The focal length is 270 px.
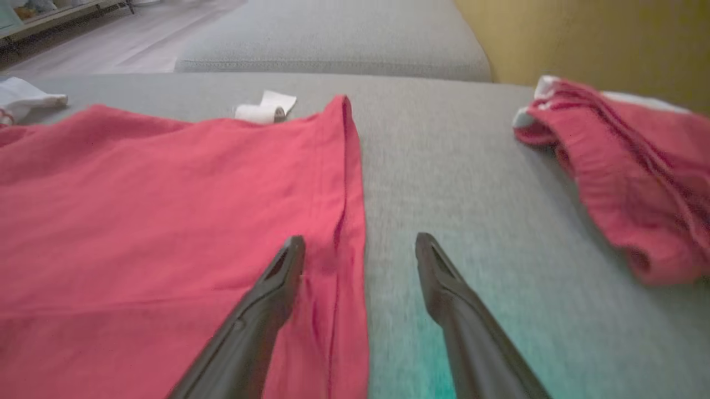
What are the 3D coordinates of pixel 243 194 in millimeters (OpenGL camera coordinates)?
(-57, 14, -139)

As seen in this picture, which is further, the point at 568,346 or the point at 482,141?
the point at 482,141

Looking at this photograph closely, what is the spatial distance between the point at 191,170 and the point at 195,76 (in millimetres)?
172

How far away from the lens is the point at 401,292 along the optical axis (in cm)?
11.0

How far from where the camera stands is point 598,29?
31.0 centimetres

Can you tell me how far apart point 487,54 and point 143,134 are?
55.3 cm

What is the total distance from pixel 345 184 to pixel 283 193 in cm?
3.2

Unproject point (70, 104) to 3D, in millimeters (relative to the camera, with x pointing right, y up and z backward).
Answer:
(-244, 100, -221)

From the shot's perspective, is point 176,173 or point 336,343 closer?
point 336,343

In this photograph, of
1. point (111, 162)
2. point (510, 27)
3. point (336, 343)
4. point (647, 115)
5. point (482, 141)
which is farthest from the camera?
point (510, 27)

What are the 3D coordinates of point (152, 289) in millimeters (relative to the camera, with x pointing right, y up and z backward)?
(-79, -26, -104)

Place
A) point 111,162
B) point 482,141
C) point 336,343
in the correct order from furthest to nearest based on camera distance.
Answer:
1. point 482,141
2. point 111,162
3. point 336,343

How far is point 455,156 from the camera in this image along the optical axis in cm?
16.9

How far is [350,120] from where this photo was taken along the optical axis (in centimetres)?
17.3

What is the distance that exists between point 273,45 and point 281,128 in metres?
0.347

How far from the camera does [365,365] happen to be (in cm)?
9.1

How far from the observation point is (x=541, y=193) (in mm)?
148

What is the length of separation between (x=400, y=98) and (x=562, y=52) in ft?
0.933

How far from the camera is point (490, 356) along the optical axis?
0.202 ft

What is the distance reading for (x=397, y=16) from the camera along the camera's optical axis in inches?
19.02

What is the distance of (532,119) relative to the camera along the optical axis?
0.571 ft

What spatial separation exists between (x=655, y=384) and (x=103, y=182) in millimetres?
259
